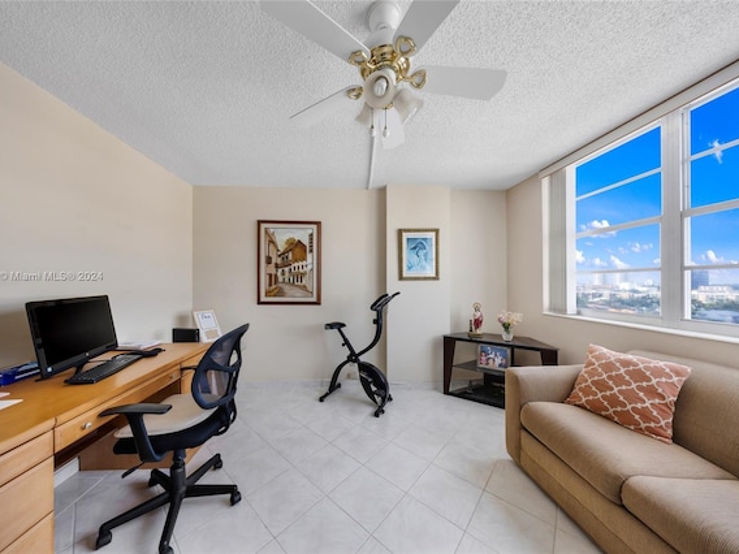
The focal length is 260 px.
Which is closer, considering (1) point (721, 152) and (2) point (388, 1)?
(2) point (388, 1)

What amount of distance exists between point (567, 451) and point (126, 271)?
3.31 metres

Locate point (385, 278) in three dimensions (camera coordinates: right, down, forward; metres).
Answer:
(0.17, 0.02, 3.27)

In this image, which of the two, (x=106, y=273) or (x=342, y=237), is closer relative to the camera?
(x=106, y=273)

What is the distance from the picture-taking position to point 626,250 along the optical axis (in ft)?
7.61

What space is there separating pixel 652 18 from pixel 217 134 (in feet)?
8.42

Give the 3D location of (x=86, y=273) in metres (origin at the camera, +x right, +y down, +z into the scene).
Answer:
(-2.04, -0.02, 1.74)

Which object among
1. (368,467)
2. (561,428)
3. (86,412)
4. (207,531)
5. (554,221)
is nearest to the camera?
(86,412)

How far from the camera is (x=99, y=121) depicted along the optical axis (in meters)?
1.76

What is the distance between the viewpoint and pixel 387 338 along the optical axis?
3.20m

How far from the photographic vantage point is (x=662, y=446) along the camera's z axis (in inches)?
56.8

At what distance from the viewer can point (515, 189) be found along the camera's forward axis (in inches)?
131

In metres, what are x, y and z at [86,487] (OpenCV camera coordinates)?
(-1.80, 1.33, 1.54)

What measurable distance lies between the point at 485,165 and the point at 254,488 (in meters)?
3.28

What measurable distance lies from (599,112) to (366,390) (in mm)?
2934

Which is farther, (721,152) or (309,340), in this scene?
(309,340)

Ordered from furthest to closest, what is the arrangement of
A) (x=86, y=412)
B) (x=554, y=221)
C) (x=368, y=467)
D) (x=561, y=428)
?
1. (x=554, y=221)
2. (x=368, y=467)
3. (x=561, y=428)
4. (x=86, y=412)

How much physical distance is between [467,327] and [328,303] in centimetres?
179

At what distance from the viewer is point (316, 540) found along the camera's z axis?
1.29 m

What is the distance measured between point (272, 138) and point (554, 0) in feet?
5.96

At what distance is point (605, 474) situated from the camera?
4.16ft

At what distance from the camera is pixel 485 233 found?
346cm

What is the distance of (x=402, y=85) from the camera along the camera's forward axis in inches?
62.0
